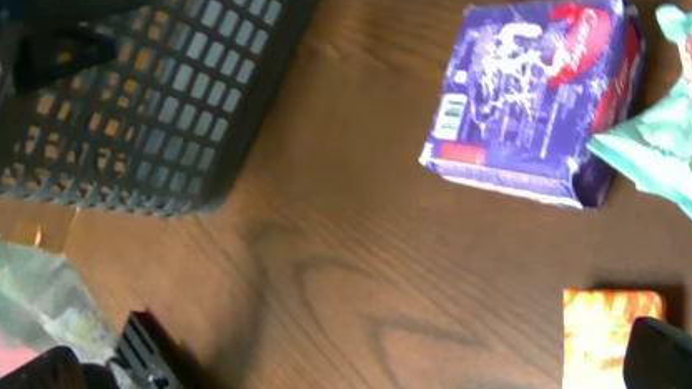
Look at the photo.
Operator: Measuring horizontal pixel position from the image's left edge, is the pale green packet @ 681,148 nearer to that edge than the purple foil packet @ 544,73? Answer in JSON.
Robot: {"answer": "no"}
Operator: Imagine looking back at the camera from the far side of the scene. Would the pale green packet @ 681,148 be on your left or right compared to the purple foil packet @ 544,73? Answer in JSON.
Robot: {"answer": "left"}
